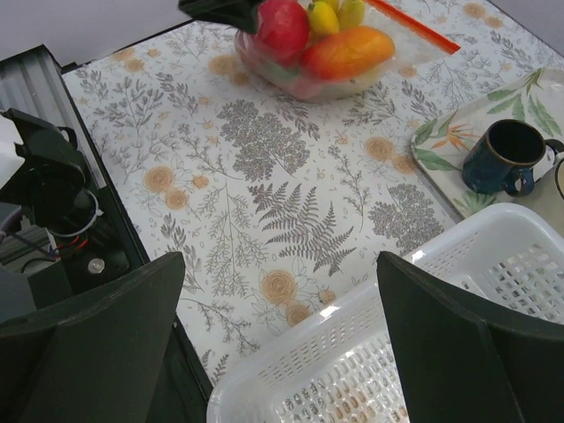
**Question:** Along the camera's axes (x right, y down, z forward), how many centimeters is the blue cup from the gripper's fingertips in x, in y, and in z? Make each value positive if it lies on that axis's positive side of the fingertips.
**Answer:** [24.1, -8.0, 22.3]

